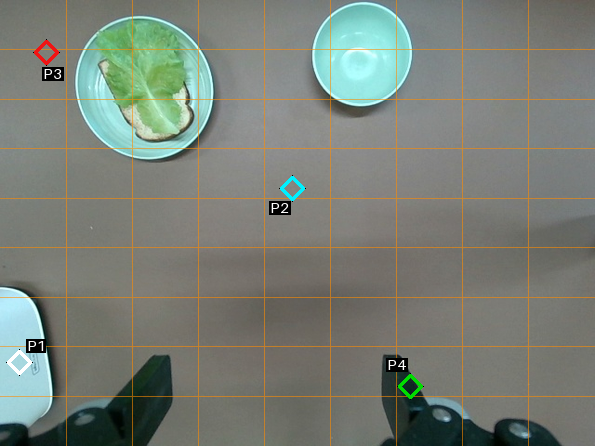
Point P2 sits fifty-seven centimetres from the camera.
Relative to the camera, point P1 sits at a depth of fifty-four centimetres.
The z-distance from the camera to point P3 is fifty-four centimetres.
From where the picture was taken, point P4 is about twelve centimetres away.
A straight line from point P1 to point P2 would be forty-nine centimetres long.
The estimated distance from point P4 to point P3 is sixty-seven centimetres.
